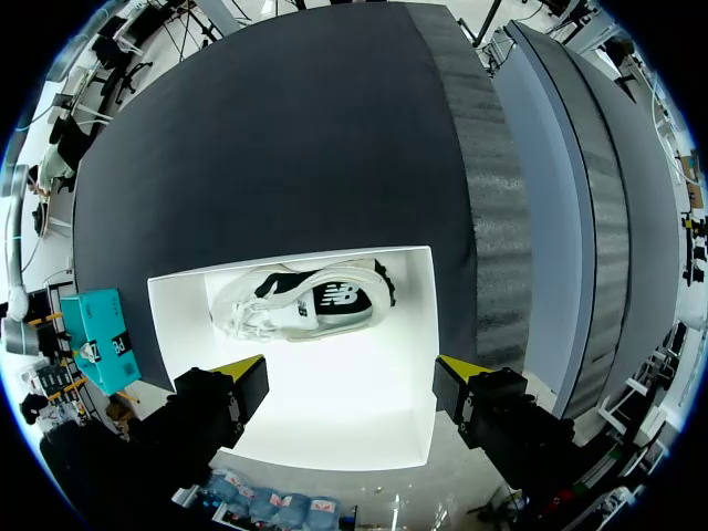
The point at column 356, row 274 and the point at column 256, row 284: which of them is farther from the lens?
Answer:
point at column 256, row 284
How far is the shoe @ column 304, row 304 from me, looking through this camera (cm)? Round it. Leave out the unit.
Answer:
29
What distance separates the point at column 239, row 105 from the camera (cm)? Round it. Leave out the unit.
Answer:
34
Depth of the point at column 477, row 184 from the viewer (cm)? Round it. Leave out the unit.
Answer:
33
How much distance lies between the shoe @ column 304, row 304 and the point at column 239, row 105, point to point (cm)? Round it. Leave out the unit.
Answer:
42
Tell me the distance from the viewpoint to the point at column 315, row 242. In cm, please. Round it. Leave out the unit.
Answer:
36
